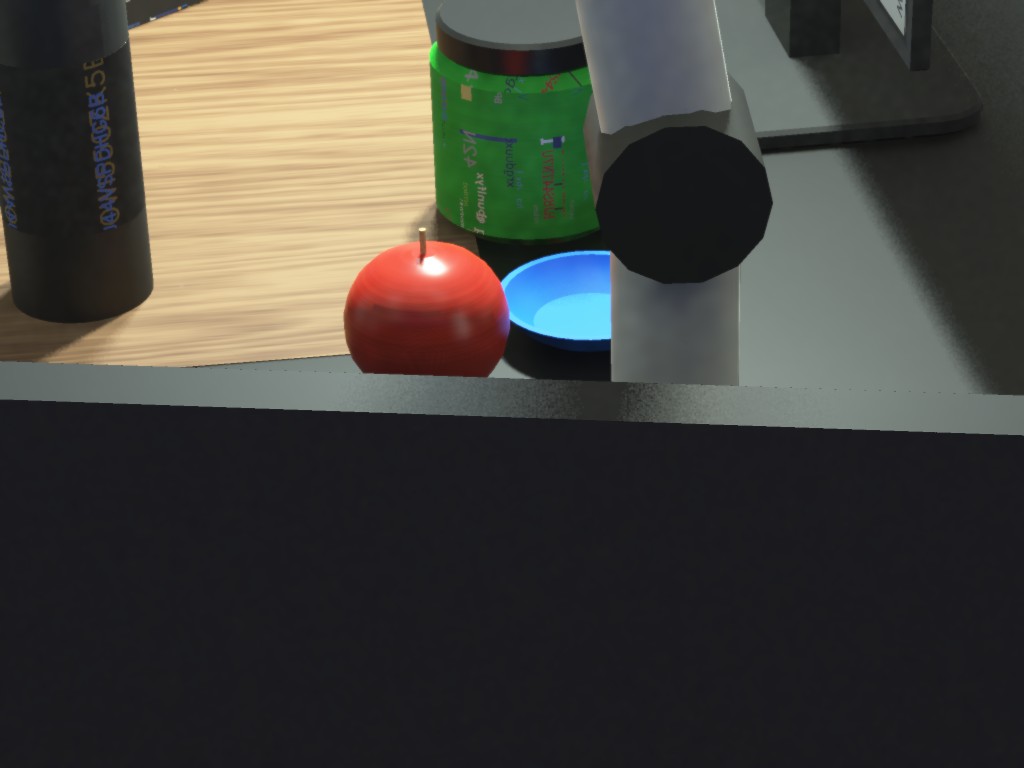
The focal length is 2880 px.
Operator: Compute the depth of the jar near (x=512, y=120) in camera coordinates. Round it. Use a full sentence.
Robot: The range from the camera to the jar near (x=512, y=120) is 1.2 meters.
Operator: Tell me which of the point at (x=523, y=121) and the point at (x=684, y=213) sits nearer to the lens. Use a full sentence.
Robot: Of the point at (x=523, y=121) and the point at (x=684, y=213), the camera is closer to the point at (x=684, y=213).
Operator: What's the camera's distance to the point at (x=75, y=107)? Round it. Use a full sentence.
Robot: The depth of the point at (x=75, y=107) is 1.2 meters.
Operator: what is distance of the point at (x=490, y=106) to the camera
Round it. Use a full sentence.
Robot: The point at (x=490, y=106) appears at a camera distance of 1.2 meters.
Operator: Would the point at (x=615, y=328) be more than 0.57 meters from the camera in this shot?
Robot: yes
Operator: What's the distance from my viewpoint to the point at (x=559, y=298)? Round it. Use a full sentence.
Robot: The depth of the point at (x=559, y=298) is 1.2 meters.
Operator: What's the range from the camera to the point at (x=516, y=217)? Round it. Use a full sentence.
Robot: In camera coordinates, the point at (x=516, y=217) has a depth of 1.2 meters.
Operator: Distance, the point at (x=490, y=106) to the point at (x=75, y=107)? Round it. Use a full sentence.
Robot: The distance separating the point at (x=490, y=106) and the point at (x=75, y=107) is roughly 0.2 meters.
